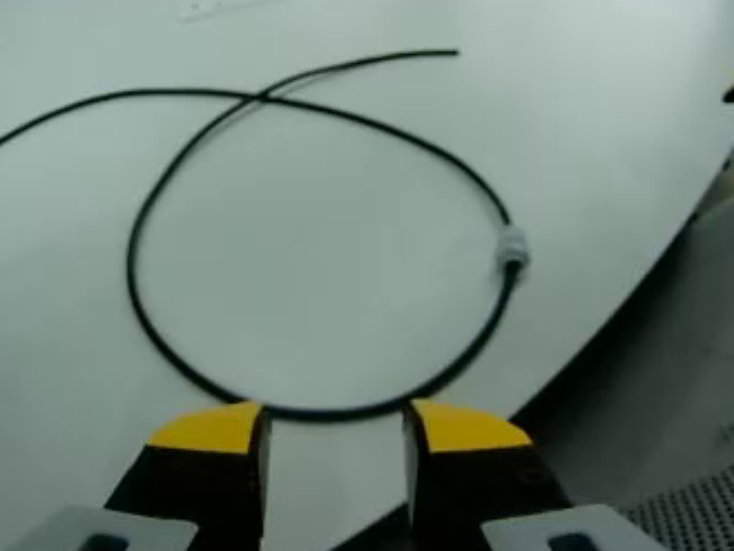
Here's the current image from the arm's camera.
[request] If I'm looking through this camera, how far away is the spot at pixel [103, 81]?
[reply] About 46.3 centimeters.
[request] If I'm looking through this camera, how far away is the spot at pixel [97, 364]?
[reply] About 25.5 centimeters.
[request] If I'm looking through this camera, how far away is the spot at pixel [616, 155]?
[reply] About 39.1 centimeters.
[request] If I'm looking through this camera, how far away is the spot at pixel [623, 391]?
[reply] About 25.1 centimeters.
[request] If I'm looking through this camera, how far away is the spot at pixel [255, 286]?
[reply] About 29.7 centimeters.
